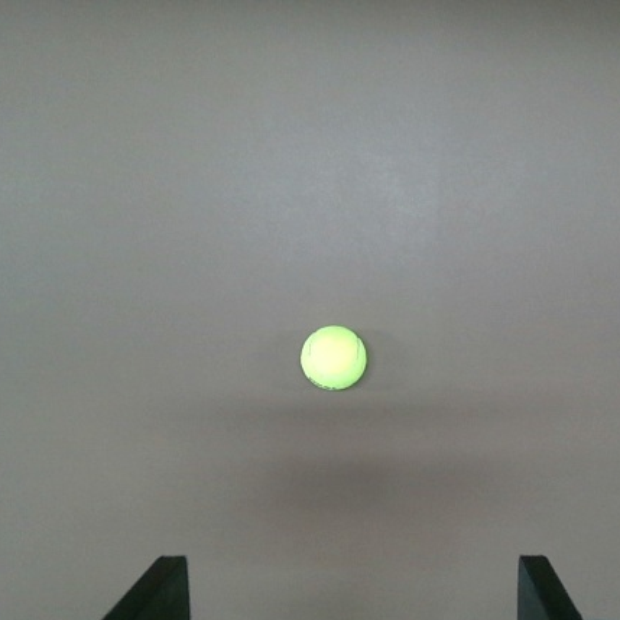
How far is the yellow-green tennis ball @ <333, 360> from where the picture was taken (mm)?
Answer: 560 millimetres from the camera.
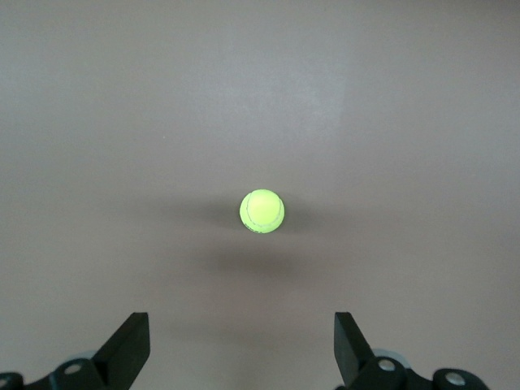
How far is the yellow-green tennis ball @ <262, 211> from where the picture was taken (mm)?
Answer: 460 millimetres from the camera.
